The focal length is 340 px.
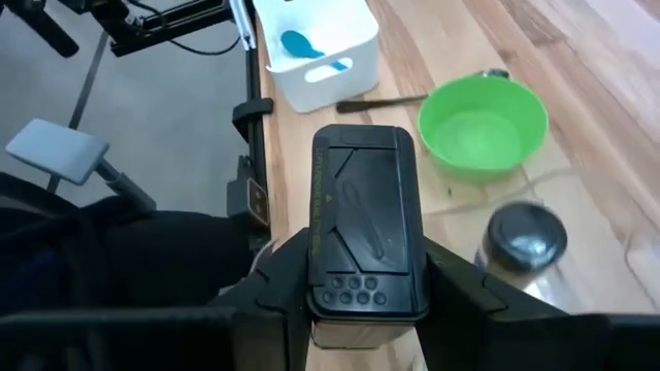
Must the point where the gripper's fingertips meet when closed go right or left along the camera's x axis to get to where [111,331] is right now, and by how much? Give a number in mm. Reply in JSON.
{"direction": "left", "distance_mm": 33}

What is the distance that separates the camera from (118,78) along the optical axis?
216.7 centimetres

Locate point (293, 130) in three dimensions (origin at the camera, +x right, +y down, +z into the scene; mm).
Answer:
(-49, -73, 443)

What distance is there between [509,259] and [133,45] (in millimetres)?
715

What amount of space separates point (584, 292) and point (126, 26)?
76.5 cm

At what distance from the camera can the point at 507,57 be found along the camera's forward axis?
419 mm

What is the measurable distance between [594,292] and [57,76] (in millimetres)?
3125

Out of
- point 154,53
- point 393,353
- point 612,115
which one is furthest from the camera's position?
point 154,53

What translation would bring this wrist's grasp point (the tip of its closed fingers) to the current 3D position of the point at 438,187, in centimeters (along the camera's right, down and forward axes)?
(10.4, -1.7, 24.5)

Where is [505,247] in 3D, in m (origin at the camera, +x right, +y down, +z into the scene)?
(0.108, 0.038, 0.205)

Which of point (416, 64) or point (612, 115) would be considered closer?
point (612, 115)

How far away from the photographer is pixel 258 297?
6.2 centimetres

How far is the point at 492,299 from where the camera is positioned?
0.06 m

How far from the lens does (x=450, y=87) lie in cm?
36.3

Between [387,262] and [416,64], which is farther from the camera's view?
[416,64]

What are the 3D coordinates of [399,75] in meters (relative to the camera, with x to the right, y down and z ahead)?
(0.093, -0.147, 0.448)

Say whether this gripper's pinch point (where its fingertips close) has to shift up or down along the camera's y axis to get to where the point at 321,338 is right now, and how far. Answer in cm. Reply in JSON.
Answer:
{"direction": "down", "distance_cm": 2.5}

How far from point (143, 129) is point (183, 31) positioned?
1424 millimetres

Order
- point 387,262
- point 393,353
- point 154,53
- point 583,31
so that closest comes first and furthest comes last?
point 387,262
point 393,353
point 583,31
point 154,53

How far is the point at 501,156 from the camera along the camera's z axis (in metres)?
0.35

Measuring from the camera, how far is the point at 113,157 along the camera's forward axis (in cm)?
178.2

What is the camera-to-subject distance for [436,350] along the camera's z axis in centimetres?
7.9

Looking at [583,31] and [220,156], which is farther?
[220,156]

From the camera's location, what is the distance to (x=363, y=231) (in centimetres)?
8.2

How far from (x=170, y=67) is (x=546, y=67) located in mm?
2190

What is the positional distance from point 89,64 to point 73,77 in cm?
14.0

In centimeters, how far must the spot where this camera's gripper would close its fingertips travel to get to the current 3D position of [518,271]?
15.1
